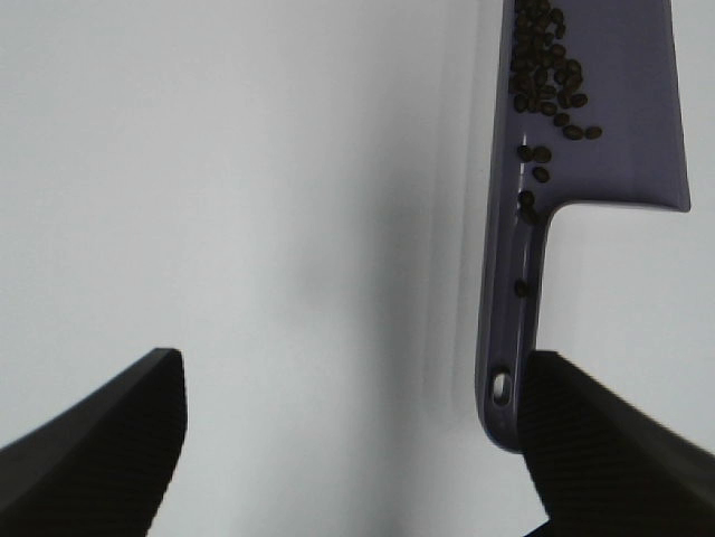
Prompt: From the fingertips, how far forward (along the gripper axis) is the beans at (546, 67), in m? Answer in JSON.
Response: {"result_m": 0.240}

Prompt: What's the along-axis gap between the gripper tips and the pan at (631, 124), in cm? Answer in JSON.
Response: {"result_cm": 22.9}

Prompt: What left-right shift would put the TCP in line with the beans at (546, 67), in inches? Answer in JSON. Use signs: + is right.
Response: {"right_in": 4.6}

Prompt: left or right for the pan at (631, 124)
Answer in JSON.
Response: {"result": "right"}

